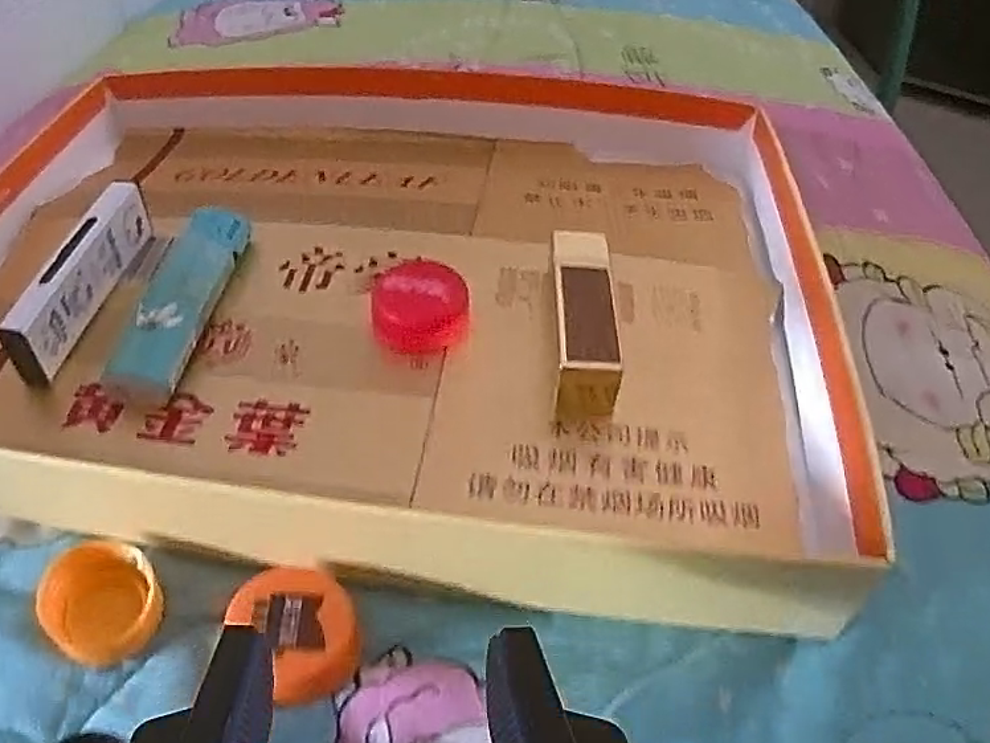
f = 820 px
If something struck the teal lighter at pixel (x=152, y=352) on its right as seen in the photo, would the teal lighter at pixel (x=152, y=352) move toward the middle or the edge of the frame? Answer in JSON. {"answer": "the edge"}
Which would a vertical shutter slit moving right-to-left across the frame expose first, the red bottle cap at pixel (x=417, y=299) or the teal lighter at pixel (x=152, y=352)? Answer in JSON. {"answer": "the red bottle cap"}
